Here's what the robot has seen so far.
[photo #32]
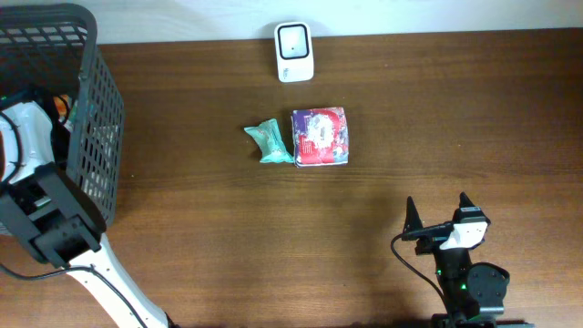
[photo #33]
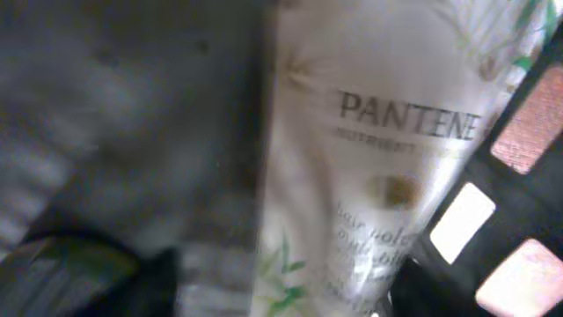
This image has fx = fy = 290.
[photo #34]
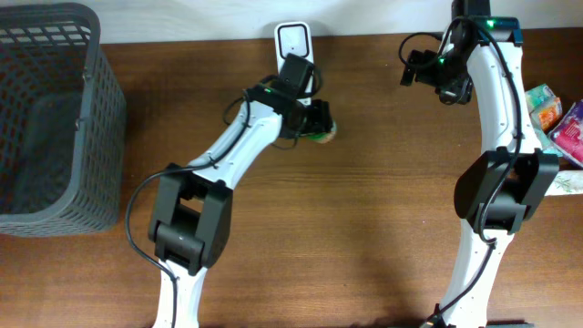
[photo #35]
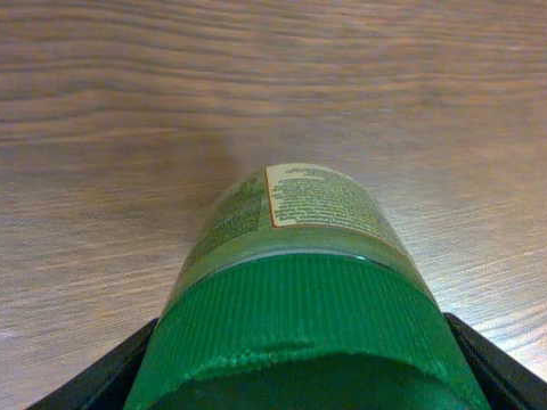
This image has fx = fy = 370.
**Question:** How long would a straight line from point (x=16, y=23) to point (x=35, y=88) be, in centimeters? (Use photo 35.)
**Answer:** 2

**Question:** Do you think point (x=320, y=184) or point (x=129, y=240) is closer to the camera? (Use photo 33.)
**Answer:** point (x=320, y=184)

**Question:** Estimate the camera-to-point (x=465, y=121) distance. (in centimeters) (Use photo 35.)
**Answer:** 20

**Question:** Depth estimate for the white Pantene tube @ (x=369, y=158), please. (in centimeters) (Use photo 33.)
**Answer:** 8

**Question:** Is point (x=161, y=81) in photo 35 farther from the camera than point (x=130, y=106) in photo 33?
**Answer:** yep

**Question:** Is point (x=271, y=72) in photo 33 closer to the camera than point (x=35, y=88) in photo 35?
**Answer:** yep

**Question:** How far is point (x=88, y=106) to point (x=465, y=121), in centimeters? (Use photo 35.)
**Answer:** 19

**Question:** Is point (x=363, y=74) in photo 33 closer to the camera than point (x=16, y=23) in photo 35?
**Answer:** yep

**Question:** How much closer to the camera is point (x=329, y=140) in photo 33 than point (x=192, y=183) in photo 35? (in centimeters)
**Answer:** 8

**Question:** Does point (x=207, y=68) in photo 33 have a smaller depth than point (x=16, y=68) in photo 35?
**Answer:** yep

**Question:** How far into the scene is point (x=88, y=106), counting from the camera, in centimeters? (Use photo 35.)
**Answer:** 14

